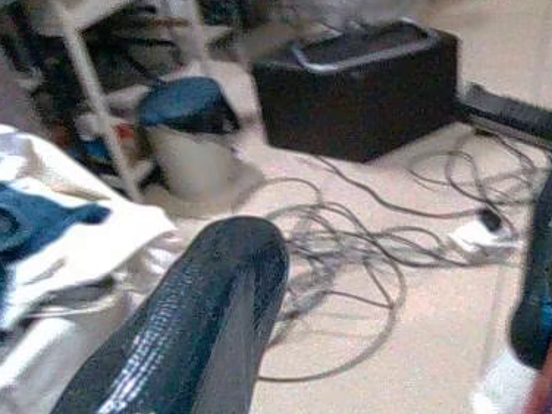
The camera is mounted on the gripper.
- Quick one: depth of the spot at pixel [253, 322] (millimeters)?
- around 85 mm
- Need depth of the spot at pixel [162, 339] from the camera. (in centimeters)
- around 7 cm
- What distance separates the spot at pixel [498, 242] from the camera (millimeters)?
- around 1408 mm
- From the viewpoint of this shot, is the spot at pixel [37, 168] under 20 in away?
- no
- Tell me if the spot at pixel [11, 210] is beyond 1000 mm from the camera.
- no
